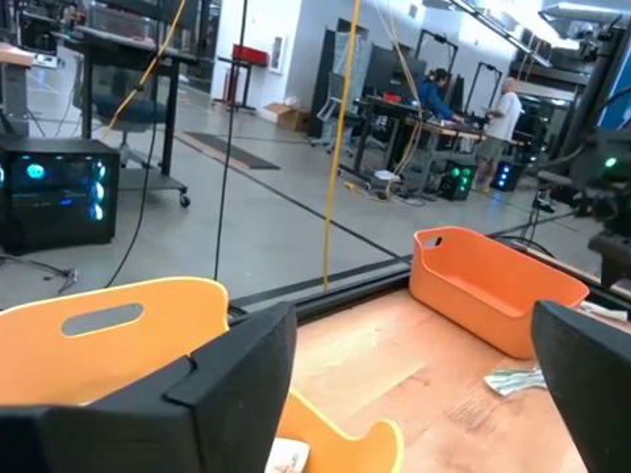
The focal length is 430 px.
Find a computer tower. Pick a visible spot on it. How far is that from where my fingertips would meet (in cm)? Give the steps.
Where the fingertips would meet: pixel (412, 315), depth ≈ 11.0 cm
Computer tower: pixel (51, 175), depth ≈ 175.5 cm
Ahead = object depth - fingertip depth = 175.5 - 11.0 = 164.5 cm
Right of the fingertips ≈ -134.9 cm
Down from the fingertips ≈ -29.3 cm
Distance = sqrt(ahead^2 + right^2 + down^2) = sqrt(164.5^2 + (-134.9)^2 + (-29.3)^2) = 214.7 cm
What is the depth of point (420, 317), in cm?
51.0
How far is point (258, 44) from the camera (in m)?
4.915
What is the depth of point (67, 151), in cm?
177.1
